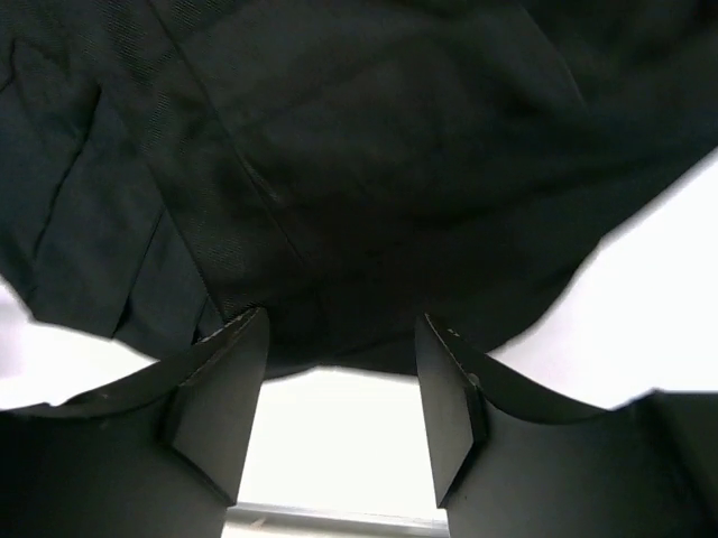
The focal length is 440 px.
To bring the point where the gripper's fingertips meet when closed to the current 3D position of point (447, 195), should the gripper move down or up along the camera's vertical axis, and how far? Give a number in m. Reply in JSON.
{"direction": "up", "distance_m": 0.055}

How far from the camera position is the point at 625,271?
0.784 ft

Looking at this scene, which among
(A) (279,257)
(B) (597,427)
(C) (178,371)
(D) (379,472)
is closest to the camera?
(B) (597,427)

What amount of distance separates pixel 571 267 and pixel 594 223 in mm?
25

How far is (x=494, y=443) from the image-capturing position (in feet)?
0.222

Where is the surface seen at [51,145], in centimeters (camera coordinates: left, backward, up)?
(17.4, -24.5, 7.4)

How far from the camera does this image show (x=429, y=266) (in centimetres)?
22.7

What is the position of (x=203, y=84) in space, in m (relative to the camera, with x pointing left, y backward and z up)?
(0.073, -0.205, 0.090)

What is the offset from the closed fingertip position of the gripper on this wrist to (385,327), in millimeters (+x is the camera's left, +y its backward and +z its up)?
(-21, -94, -12)

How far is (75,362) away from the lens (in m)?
0.340

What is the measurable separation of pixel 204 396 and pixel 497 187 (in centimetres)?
17.0

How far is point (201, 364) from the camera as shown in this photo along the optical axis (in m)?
0.097

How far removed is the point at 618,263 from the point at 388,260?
12.7 centimetres

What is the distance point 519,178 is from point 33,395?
41.1cm

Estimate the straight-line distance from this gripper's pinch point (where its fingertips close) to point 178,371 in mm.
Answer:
66

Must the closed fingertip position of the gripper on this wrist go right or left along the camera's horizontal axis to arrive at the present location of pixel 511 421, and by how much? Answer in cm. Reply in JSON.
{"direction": "right", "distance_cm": 2.7}

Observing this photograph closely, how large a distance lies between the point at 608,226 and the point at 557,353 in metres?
0.085

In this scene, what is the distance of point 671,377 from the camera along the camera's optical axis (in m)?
0.260

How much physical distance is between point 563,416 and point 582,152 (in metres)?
0.174

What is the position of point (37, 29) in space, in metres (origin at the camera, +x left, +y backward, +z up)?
(0.161, -0.217, 0.123)

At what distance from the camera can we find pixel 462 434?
0.086 m

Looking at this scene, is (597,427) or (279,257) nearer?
(597,427)

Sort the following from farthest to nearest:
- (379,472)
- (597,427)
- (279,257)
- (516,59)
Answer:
(379,472) → (279,257) → (516,59) → (597,427)

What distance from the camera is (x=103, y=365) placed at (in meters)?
0.336

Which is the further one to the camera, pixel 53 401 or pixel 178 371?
pixel 53 401

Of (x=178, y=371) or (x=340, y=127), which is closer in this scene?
(x=178, y=371)

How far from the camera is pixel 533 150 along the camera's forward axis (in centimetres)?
20.4
